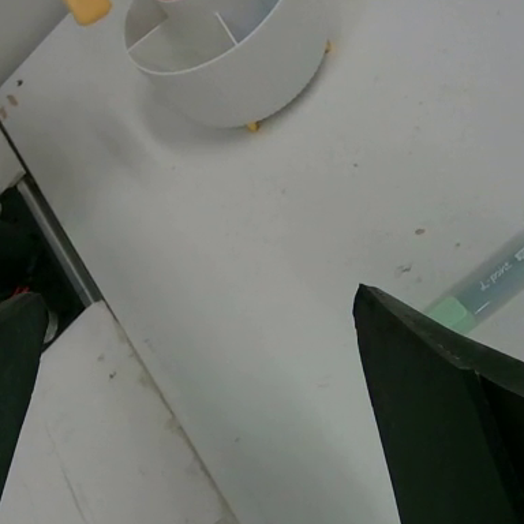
Query: 0.09 meters forward along the gripper axis — would that still leave it short of the raised white strip?
a: No
b: Yes
Result: a
Query: 0.4 meters forward along the gripper axis — would that still leave it short of the tub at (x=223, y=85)?
a: No
b: Yes
Result: a
Query: 0.045 meters forward along the gripper axis — would that still leave it short of the green marker?
a: No
b: Yes
Result: b
Query: How far do I need to slide sideways to line up with the raised white strip?
a: 0.053 meters left
b: 0.053 meters right
Result: a
Query: How far is the green marker displaced sideways from the gripper fingers?
a: 0.162 meters right
b: 0.162 meters left
Result: a
